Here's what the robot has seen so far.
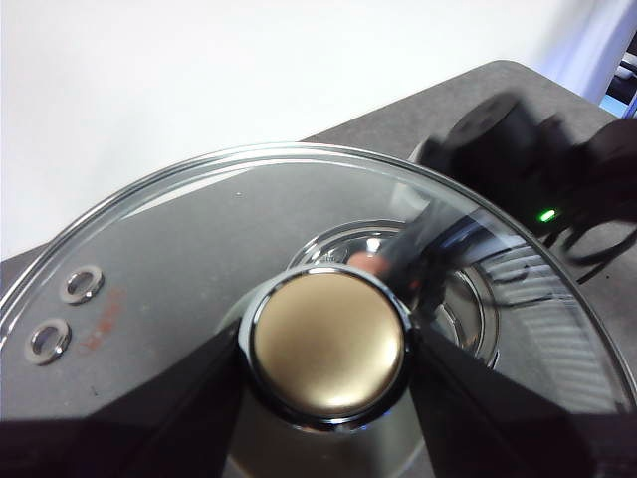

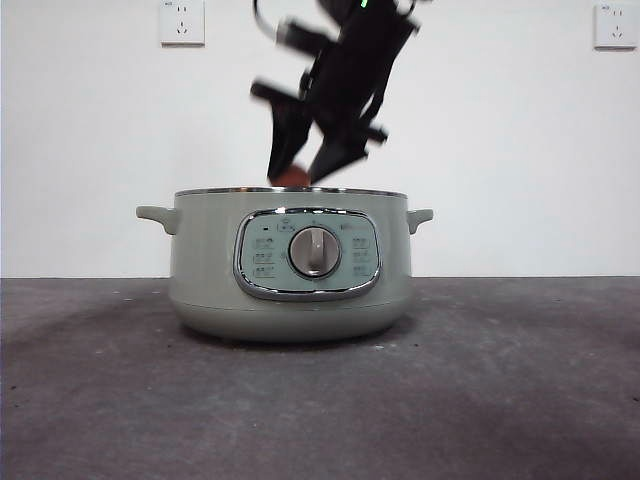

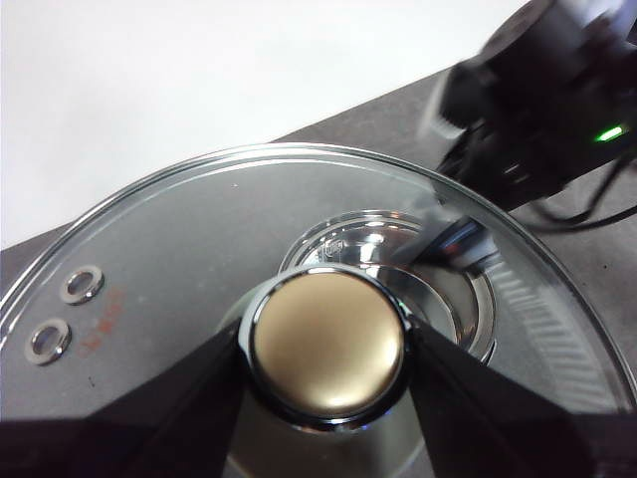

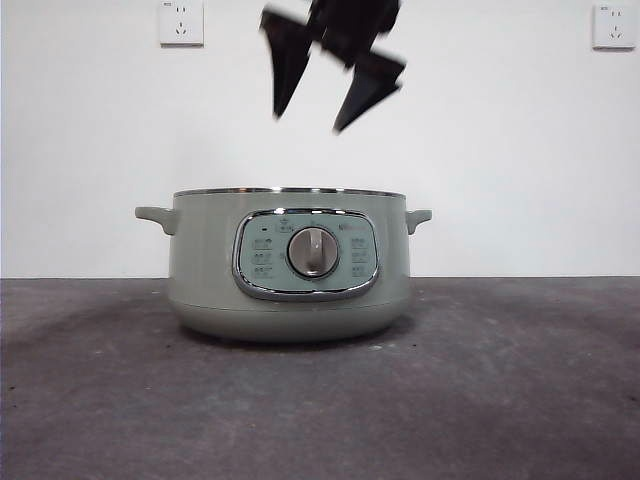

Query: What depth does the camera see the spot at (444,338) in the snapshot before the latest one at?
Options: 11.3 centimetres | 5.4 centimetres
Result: 11.3 centimetres
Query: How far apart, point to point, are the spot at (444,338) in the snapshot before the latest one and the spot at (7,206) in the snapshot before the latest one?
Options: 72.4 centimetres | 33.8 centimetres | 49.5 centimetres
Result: 72.4 centimetres
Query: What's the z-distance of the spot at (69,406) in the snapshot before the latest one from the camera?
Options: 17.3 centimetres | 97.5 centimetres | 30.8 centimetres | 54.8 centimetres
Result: 54.8 centimetres
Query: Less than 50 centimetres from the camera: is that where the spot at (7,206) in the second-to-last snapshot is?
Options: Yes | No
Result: No
